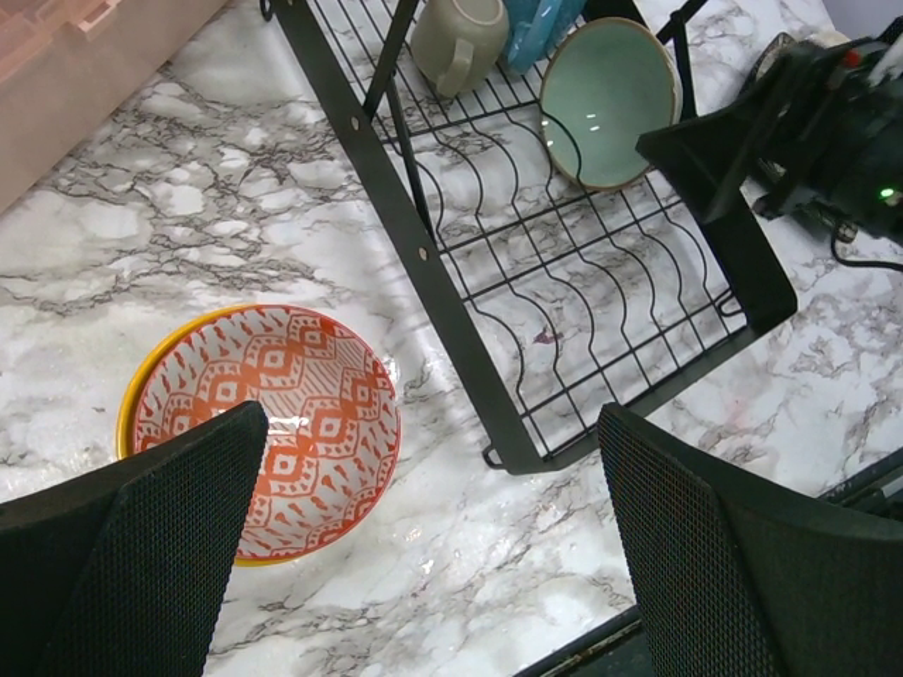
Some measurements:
[request] Is it true that the mint green bowl at (610, 83) is anywhere but the left half of the image?
[reply] Yes
[request] Counting pixel columns from the left edge, does the yellow bowl at (136, 387) come before the middle column?
[reply] Yes
